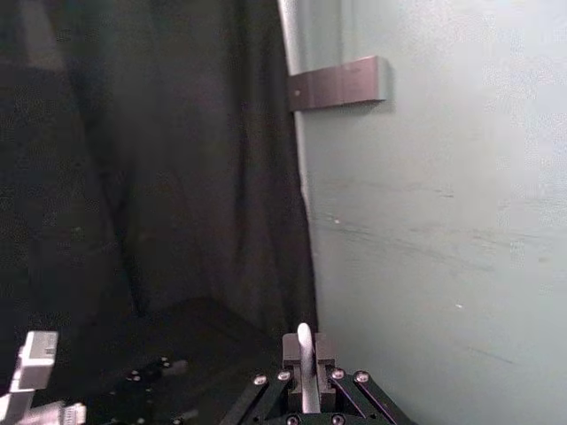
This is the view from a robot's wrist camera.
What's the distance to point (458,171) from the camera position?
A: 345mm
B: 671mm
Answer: B
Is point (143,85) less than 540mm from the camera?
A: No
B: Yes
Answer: A
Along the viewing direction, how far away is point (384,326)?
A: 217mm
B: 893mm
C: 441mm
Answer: B
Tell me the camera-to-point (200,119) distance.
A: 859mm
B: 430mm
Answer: A
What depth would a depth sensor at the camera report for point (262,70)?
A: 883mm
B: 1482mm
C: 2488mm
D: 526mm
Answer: A
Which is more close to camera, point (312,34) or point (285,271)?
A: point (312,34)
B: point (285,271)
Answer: A
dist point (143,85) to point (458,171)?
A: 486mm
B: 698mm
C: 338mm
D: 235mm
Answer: B
